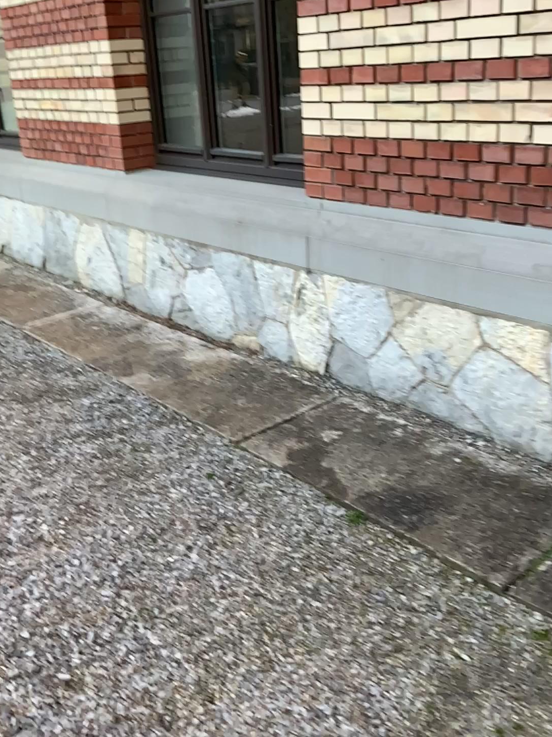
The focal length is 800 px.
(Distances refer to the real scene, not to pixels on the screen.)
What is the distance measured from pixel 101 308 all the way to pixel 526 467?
279 centimetres

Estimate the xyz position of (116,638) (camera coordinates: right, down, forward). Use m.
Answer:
(-0.44, 0.75, 2.28)

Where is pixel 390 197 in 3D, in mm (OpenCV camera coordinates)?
(472, -707, 3299)

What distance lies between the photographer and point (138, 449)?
333 cm

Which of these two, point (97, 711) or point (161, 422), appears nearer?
point (97, 711)

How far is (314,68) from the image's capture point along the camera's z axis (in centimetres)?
335

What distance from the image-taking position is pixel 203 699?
204 centimetres

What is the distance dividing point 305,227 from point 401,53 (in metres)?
0.92

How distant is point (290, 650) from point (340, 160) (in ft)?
6.90

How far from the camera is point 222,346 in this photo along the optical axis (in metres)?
4.25

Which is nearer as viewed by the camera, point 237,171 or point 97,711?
point 97,711

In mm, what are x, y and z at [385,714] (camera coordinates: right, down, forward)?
(259, 815, 1962)

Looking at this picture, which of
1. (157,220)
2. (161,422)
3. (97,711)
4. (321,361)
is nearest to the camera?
(97,711)

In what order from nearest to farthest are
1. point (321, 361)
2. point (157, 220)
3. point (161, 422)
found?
point (161, 422) < point (321, 361) < point (157, 220)

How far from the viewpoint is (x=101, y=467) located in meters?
3.20

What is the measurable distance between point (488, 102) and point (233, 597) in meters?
1.87

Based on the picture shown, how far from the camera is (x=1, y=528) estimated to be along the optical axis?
9.30 feet

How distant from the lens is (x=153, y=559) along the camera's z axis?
2604 mm

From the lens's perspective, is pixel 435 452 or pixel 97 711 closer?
pixel 97 711

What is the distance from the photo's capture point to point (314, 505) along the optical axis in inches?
111

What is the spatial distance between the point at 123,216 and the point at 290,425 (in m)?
1.98

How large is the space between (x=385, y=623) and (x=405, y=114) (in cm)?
189

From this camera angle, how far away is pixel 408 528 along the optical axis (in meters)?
2.65
